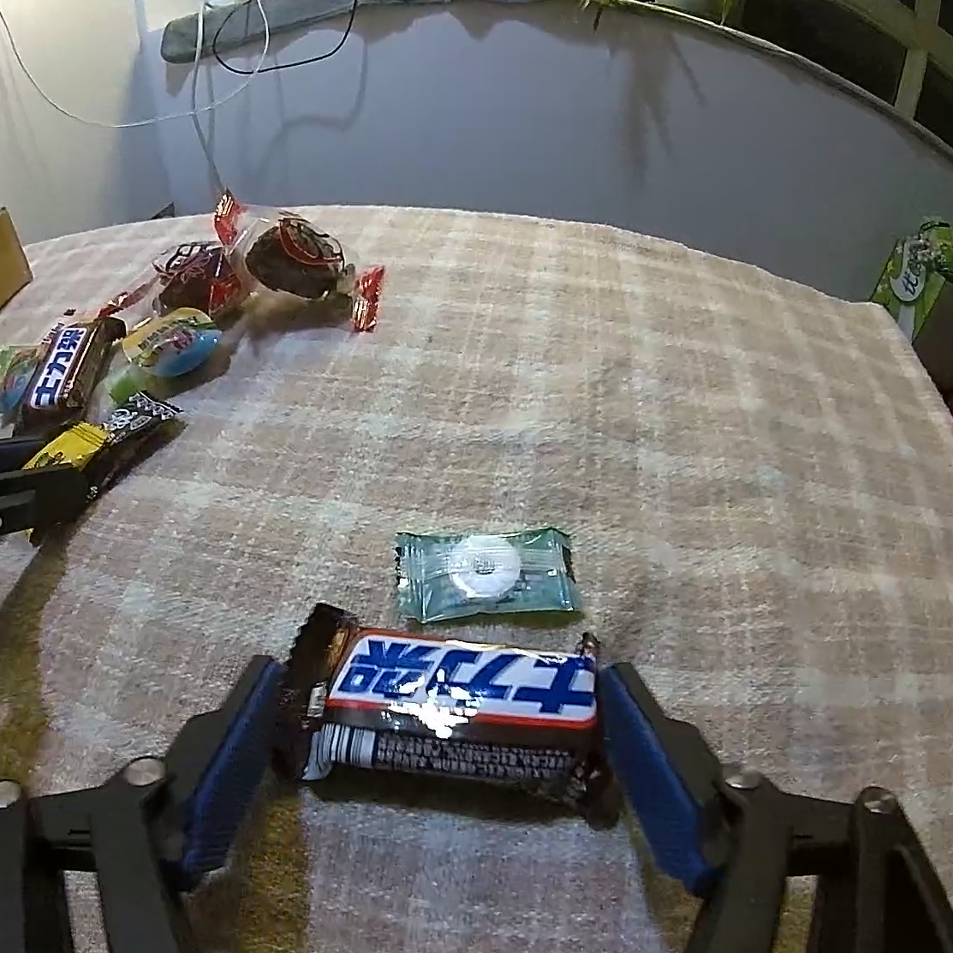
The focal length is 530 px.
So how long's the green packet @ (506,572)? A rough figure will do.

4 cm

